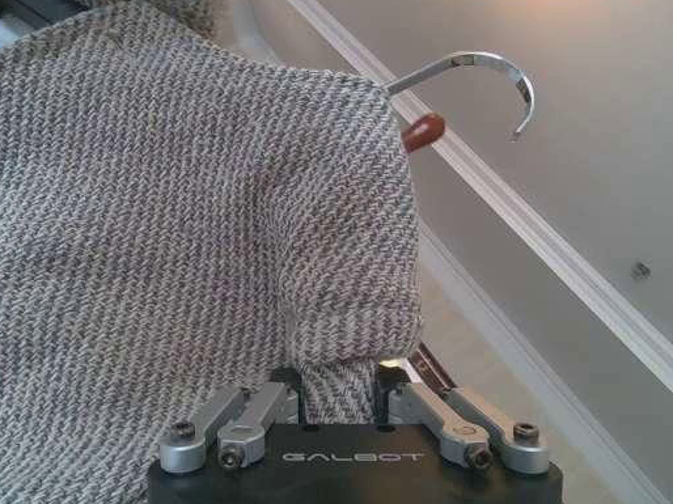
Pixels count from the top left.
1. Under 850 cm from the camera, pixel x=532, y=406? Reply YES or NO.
YES
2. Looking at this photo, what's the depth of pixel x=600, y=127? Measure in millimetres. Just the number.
2220
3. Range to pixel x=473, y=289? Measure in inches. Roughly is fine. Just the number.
156
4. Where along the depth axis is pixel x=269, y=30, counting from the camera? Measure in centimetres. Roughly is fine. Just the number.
481
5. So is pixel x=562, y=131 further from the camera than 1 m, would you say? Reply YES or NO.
YES
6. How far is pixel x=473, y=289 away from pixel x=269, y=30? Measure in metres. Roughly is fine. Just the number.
3.03
